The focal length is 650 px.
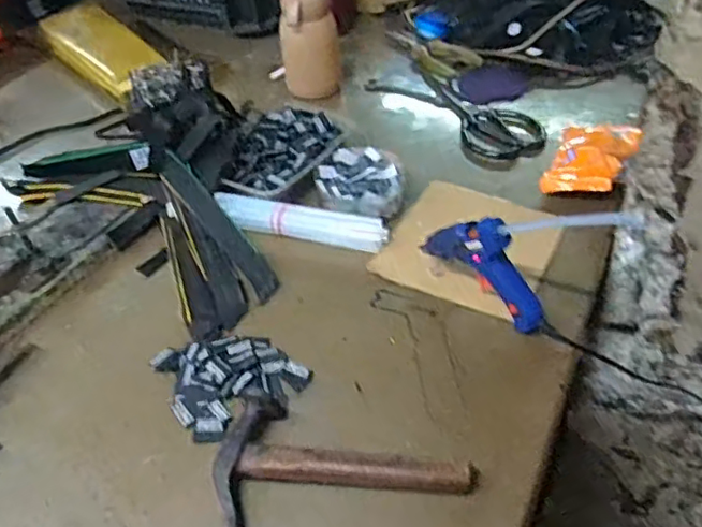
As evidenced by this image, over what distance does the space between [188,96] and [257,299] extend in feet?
0.813

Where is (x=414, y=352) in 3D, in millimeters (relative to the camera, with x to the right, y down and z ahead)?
(57, 79, 571)

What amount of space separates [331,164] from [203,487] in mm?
379

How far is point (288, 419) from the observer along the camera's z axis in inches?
21.00

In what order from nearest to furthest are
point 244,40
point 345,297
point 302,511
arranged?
point 302,511
point 345,297
point 244,40

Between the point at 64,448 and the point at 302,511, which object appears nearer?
the point at 302,511

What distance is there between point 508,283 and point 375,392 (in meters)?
0.151

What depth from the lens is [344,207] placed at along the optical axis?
0.693 m

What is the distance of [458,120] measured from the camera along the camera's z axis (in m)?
0.828

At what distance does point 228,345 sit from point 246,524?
0.532ft

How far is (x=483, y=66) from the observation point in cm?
94.3

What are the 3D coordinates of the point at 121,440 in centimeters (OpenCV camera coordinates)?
(-18.0, 14.1, 53.5)

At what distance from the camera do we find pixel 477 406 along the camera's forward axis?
20.59 inches

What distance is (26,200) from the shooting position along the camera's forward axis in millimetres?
754

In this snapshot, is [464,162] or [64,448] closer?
[64,448]

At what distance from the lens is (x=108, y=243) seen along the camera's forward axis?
2.265 ft

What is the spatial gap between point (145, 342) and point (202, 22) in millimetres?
680

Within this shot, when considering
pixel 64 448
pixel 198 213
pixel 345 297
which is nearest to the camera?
pixel 64 448

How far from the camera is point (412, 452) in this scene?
1.645 feet

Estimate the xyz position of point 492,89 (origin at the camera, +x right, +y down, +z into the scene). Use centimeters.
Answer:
(20.7, -25.3, 93.1)

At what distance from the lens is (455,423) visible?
0.514 metres

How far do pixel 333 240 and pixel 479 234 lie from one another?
0.570 feet

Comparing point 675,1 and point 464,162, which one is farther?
point 464,162
